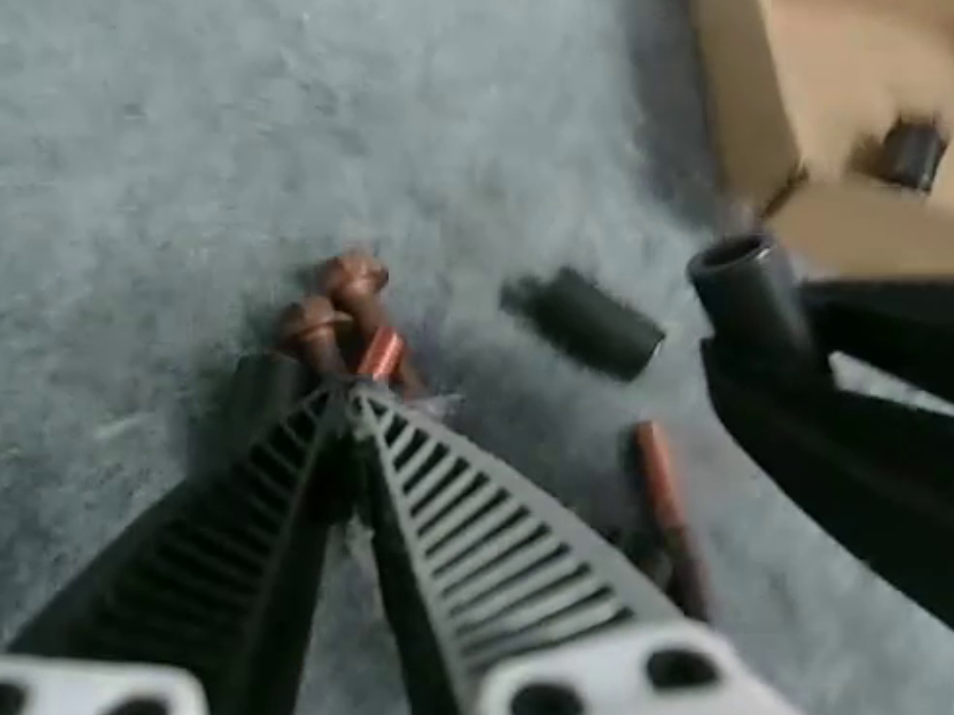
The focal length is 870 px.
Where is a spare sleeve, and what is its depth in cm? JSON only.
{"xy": [597, 323], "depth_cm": 22.9}
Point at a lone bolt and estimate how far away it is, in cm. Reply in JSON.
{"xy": [661, 490], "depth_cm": 21.3}
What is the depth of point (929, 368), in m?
0.157
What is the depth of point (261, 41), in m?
0.280
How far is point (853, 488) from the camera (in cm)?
13.1
